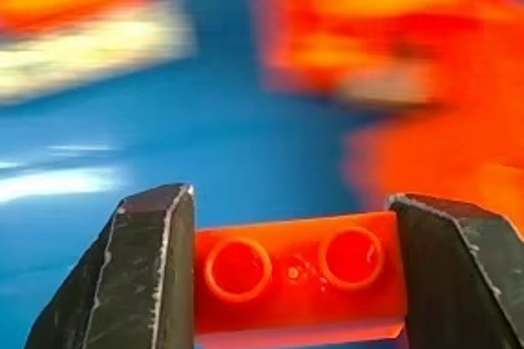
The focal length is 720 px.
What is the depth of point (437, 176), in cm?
15.7
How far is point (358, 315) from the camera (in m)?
0.105
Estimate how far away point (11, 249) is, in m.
0.160
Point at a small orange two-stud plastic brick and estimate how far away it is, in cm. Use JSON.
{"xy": [298, 282], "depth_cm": 10.5}
